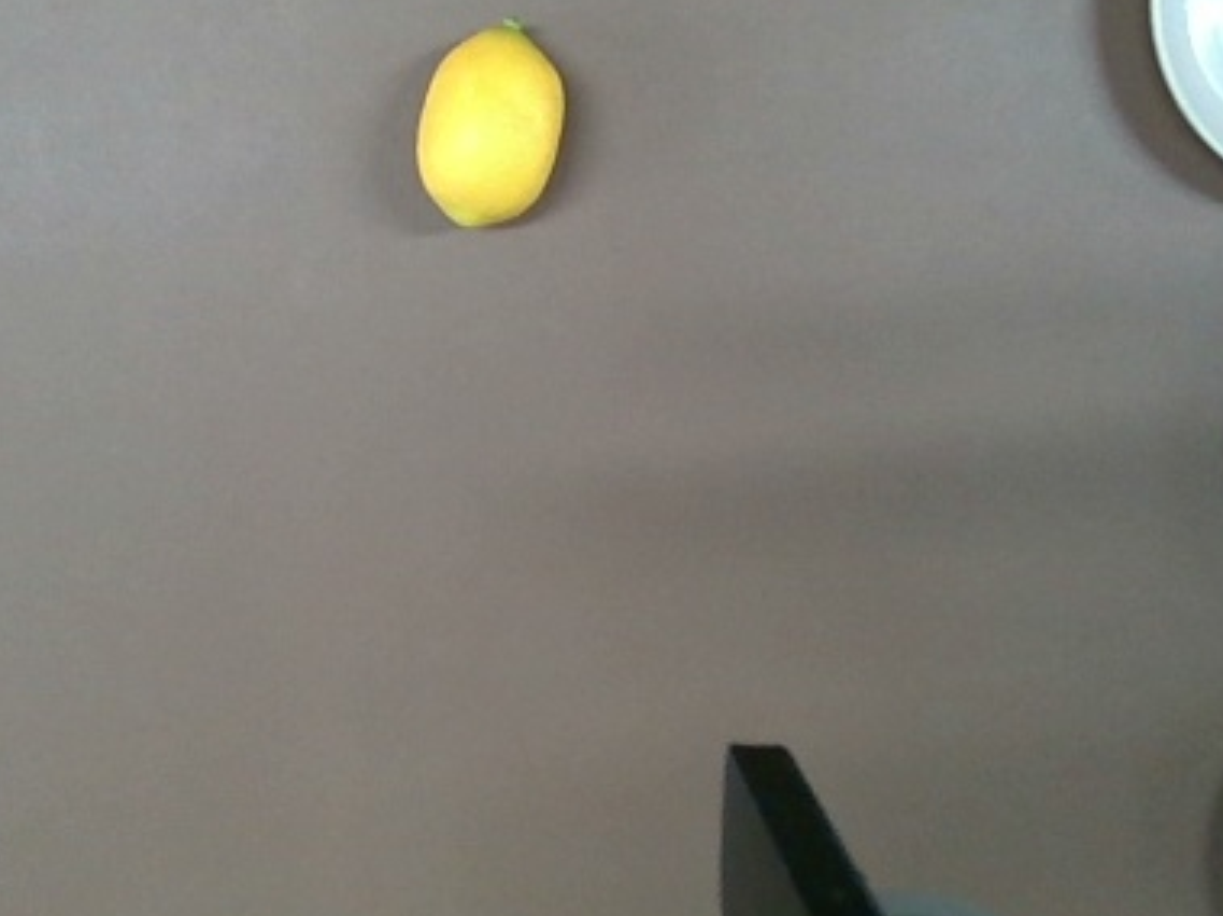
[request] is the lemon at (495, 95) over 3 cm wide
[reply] Yes
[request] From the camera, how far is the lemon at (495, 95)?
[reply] 52.2 cm
